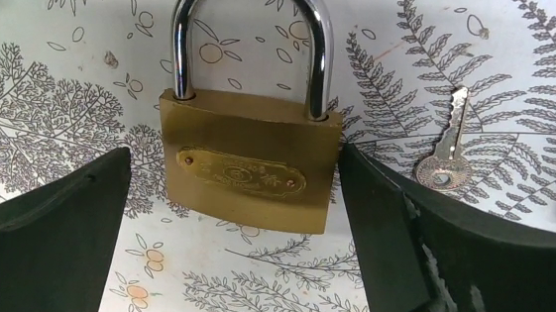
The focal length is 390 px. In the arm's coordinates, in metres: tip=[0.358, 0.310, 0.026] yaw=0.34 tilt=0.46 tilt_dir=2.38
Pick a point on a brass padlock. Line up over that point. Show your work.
Brass padlock: pixel (251, 157)
Where the gripper would land: (235, 157)
Offset right in the picture ≈ 0.008 m
Offset up in the picture ≈ 0.004 m
Picture right, in the arm's axes = (cos(yaw), sin(yaw)) = (cos(0.34), sin(0.34)) = (0.943, 0.333)
Picture up, in the arm's axes = (-sin(yaw), cos(yaw)) = (-0.333, 0.943)
Move = offset right × picture right + offset up × picture up = 0.008 × (0.943, 0.333) + 0.004 × (-0.333, 0.943) = (0.006, 0.006) m
Goal = tip + move = (0.358, 0.310) + (0.006, 0.006) = (0.364, 0.316) m
Length of the move = √(0.006² + 0.006²) = 0.008 m
Lined up already (within 0.02 m)? 0.008 < 0.02, so yes
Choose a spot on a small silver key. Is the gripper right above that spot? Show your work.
Small silver key: pixel (444, 171)
Where the gripper would land: (235, 157)
Offset right in the picture ≈ 0.078 m
Offset up in the picture ≈ -0.003 m
Picture right, in the arm's axes = (cos(yaw), sin(yaw)) = (cos(0.34), sin(0.34)) = (0.943, 0.333)
Picture up, in the arm's axes = (-sin(yaw), cos(yaw)) = (-0.333, 0.943)
Move = offset right × picture right + offset up × picture up = 0.078 × (0.943, 0.333) + (-0.003) × (-0.333, 0.943) = (0.075, 0.023) m
Goal = tip + move = (0.358, 0.310) + (0.075, 0.023) = (0.433, 0.333) m
Length of the move = √(0.075² + 0.023²) = 0.078 m
Lined up (within 0.02 m)? 0.078 ≥ 0.02, so no
